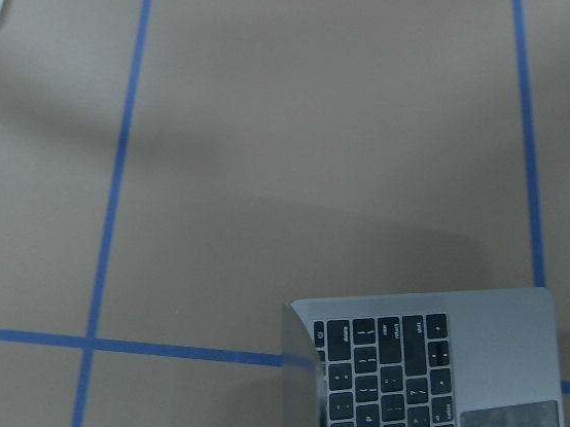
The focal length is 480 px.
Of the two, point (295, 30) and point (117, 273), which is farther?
point (295, 30)

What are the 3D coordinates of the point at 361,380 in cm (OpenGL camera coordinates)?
(5.4, -11.7, -33.7)

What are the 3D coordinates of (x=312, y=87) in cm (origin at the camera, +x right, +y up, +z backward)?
(2.8, 12.7, -48.3)

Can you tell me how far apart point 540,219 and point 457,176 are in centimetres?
8.2

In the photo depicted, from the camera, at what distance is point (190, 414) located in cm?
41.8

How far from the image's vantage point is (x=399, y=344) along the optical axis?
0.348 metres

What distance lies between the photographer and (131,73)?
1.646 feet

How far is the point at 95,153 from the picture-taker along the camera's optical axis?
1.573 feet

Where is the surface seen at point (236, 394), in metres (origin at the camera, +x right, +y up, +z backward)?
(-0.043, -0.158, -0.419)

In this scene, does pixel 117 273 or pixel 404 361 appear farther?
pixel 117 273

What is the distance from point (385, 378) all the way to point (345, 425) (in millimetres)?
43

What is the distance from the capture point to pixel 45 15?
1.738 ft

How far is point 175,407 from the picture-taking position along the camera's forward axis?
420mm

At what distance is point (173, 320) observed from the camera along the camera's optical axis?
1.429 ft

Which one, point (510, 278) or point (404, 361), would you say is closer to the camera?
point (404, 361)

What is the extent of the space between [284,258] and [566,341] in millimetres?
249

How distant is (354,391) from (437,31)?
368 mm

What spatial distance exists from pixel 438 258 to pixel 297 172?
152 mm

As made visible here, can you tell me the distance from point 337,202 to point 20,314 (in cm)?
31.8

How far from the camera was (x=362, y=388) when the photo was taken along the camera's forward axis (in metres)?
0.336

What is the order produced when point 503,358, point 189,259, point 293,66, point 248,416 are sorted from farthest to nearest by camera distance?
point 293,66, point 189,259, point 248,416, point 503,358

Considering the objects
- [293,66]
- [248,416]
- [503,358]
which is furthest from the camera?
[293,66]

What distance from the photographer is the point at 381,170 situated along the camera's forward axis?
457mm
